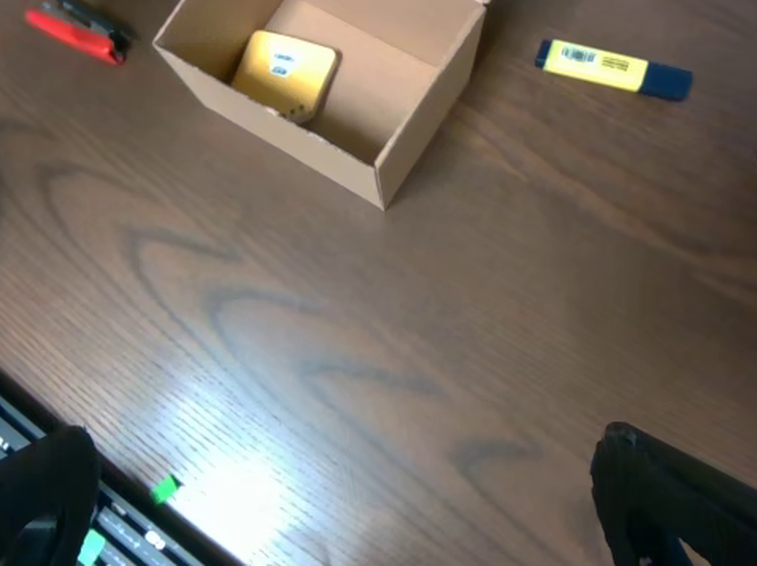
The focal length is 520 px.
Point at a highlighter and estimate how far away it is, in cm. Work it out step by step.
Pixel: (570, 59)
Opposite edges: (538, 52), (689, 87)
Span in pixels = sqrt((689 - 538)^2 + (87 - 52)^2) = 155 px
True span ≈ 11.6 cm
Depth = focal length * true span / span in pixels = 520 * 11.6 / 155 = 38.9 cm
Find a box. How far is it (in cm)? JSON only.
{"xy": [403, 37], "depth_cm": 42.2}
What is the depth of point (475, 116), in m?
0.43
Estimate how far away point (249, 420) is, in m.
0.42
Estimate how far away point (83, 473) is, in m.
0.09
